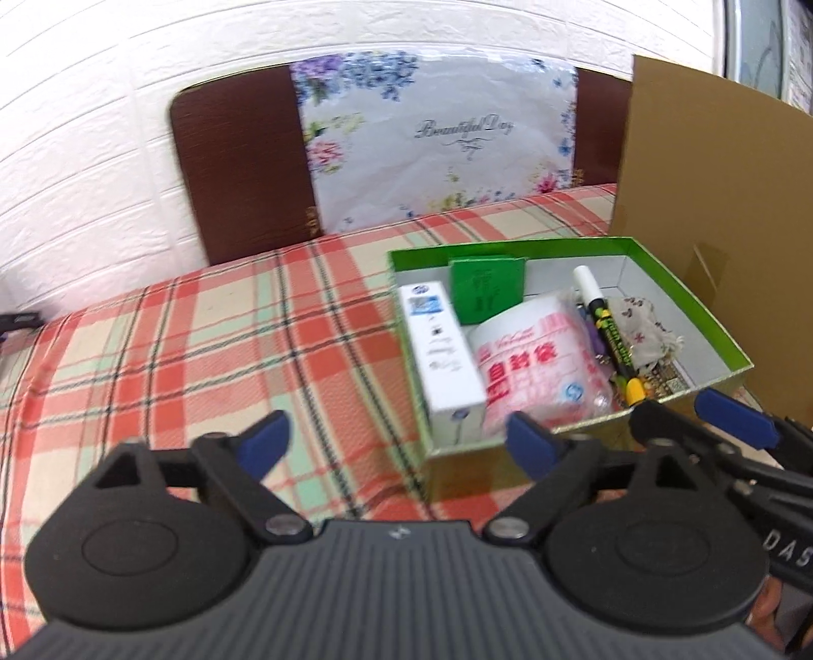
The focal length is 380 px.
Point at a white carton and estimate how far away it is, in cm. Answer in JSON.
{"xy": [439, 351], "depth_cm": 22.6}
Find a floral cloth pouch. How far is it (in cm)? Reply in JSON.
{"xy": [642, 325], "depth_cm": 25.4}
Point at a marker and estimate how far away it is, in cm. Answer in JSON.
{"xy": [606, 330], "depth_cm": 25.5}
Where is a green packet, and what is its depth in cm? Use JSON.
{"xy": [487, 295], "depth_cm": 34.4}
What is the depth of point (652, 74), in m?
0.26
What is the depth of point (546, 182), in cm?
60.9
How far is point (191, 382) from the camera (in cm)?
31.2
